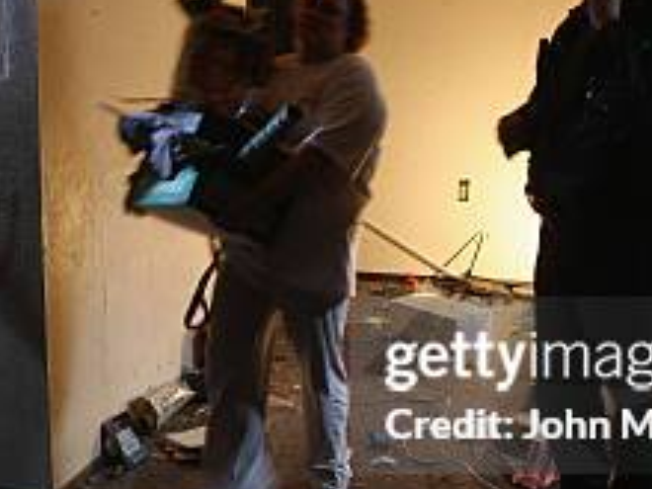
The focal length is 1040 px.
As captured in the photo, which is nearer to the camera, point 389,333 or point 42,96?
point 42,96

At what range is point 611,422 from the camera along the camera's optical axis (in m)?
2.76

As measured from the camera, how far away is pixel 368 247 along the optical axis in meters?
5.72

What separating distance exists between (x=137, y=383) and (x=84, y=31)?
1.28 meters

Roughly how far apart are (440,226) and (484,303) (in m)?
0.64

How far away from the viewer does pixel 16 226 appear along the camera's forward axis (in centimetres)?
292

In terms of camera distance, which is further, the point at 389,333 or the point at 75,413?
the point at 389,333

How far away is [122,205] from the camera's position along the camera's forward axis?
11.2 feet

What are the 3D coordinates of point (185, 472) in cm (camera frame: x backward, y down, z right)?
(-334, 73, -46)

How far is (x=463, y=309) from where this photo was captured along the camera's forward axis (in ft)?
15.4

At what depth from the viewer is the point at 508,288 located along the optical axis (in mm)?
5431

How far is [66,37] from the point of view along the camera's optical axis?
2947 mm

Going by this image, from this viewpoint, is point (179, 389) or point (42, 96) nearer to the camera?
point (42, 96)

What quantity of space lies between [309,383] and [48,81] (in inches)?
44.2

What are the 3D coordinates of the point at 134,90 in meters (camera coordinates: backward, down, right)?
(-3.42, -0.52, -0.64)

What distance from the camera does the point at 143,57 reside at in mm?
3481

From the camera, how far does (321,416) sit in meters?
2.93

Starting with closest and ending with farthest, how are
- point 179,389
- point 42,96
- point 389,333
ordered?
point 42,96 < point 179,389 < point 389,333

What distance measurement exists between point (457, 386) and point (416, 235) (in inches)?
63.2

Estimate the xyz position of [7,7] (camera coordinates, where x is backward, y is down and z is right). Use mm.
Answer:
(-2773, -659, -885)

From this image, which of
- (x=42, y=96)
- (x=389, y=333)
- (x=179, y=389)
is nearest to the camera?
(x=42, y=96)

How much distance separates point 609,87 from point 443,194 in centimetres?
310

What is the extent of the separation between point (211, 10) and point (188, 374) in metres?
1.62
